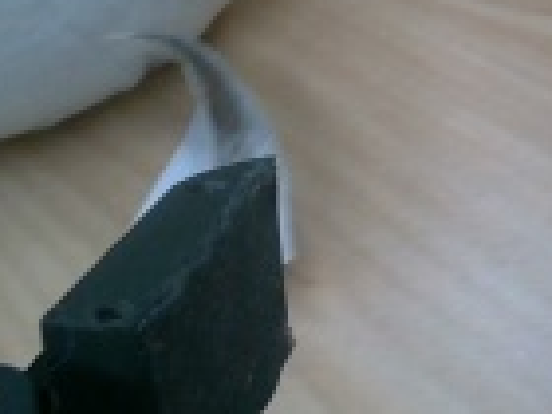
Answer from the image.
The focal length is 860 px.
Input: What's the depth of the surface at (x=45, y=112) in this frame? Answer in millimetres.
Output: 219 millimetres
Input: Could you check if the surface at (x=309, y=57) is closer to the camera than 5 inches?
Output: no
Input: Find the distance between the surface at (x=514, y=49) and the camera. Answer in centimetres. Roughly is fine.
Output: 20 centimetres
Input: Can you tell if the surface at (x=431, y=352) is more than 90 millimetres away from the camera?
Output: yes
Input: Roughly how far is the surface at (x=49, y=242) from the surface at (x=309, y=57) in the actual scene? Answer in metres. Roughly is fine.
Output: 0.08 metres
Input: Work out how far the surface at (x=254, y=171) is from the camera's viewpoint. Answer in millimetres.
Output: 100 millimetres
